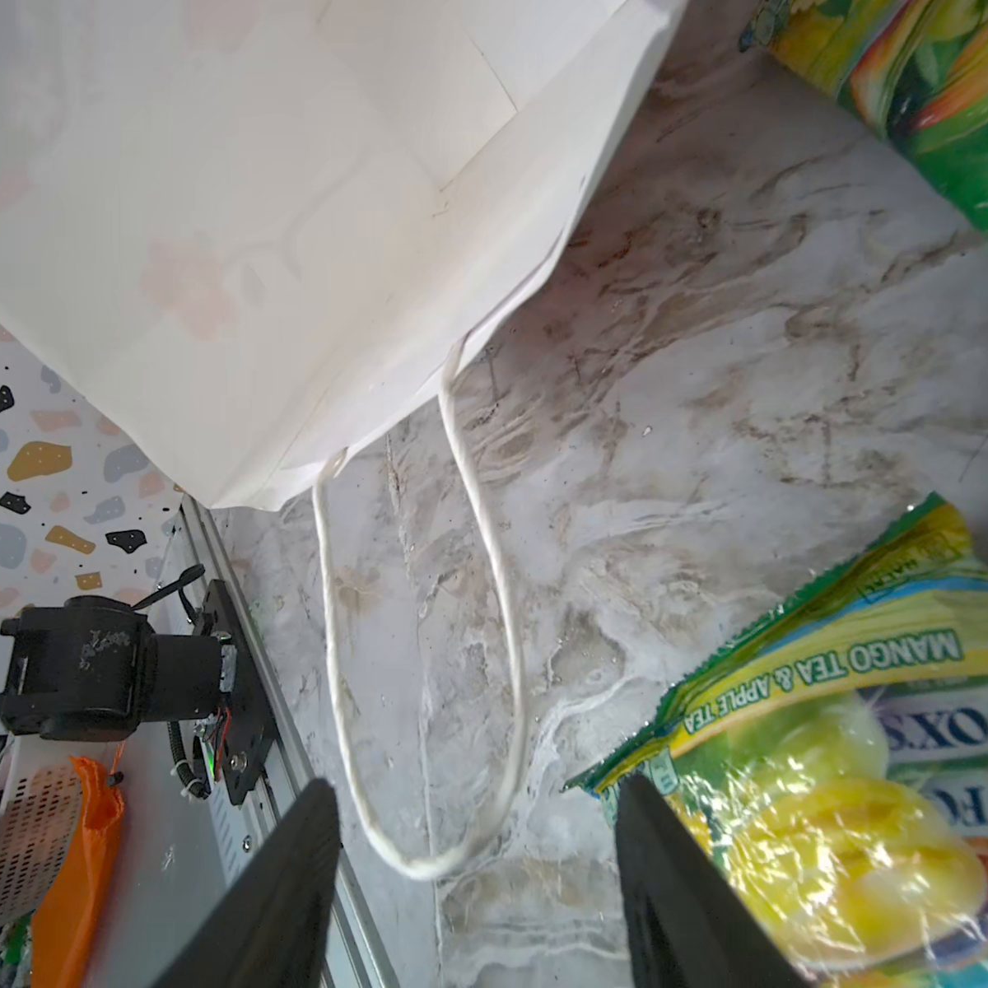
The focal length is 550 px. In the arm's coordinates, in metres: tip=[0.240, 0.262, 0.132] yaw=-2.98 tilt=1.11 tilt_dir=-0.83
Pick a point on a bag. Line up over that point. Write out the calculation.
Bag: at (947, 821)
Going straight down, the gripper lands at: (704, 776)
Gap right in the picture ≈ 0.051 m
Gap up in the picture ≈ -0.005 m
Picture right, in the arm's axes = (cos(yaw), sin(yaw)) = (cos(-2.98), sin(-2.98)) = (-0.987, -0.161)
Picture up, in the arm's axes = (-sin(yaw), cos(yaw)) = (0.161, -0.987)
Move = gap right × picture right + gap up × picture up = 0.051 × (-0.987, -0.161) + (-0.005) × (0.161, -0.987) = (-0.051, -0.003) m
New position = tip + move = (0.240, 0.262) + (-0.051, -0.003) = (0.189, 0.259) m
Distance to move = √((-0.051)² + (-0.003)²) = 0.051 m
Lined up before moving (within 0.02 m)? 0.051 ≥ 0.02, so no
